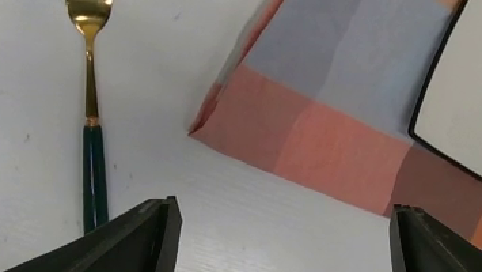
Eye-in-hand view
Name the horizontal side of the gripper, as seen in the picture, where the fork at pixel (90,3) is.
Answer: left
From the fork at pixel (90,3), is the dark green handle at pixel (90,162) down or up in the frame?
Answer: down
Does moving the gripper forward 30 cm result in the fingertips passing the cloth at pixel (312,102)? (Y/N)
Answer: Y.
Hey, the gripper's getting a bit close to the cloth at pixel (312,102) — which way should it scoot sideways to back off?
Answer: left
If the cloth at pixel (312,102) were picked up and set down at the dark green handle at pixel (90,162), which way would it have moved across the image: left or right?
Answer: left
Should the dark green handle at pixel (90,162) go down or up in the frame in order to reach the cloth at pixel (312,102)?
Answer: up
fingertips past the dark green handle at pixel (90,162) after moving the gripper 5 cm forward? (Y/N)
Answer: N.
